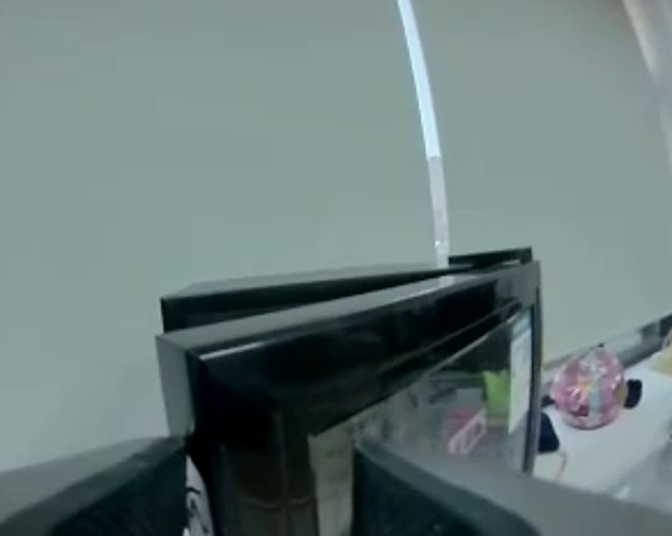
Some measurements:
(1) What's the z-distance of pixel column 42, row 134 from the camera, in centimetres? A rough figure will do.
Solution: Pixel column 42, row 134 is at a depth of 67 cm.
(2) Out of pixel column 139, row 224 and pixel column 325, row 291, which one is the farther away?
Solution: Depth comparison of pixel column 139, row 224 and pixel column 325, row 291: the farther is pixel column 139, row 224.
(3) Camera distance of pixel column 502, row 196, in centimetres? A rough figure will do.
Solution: The camera's distance to pixel column 502, row 196 comes out to 113 cm.
